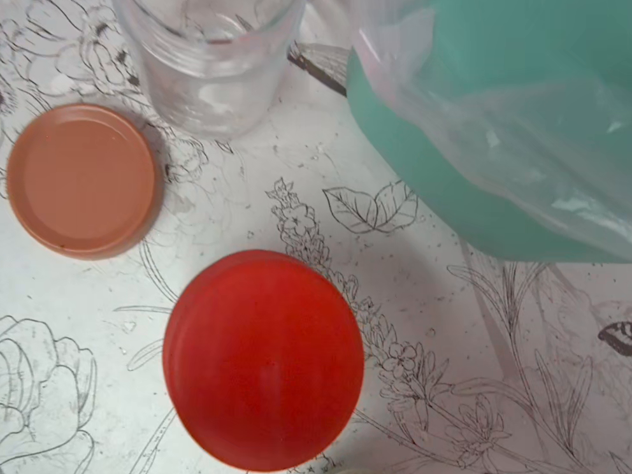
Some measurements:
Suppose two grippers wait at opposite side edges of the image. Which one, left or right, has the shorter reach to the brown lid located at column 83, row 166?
Left

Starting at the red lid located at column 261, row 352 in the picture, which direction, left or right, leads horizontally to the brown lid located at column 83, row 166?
Left

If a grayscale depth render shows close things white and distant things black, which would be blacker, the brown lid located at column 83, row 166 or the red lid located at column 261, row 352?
The brown lid

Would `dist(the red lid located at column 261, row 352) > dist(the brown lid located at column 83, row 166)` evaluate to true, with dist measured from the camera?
No

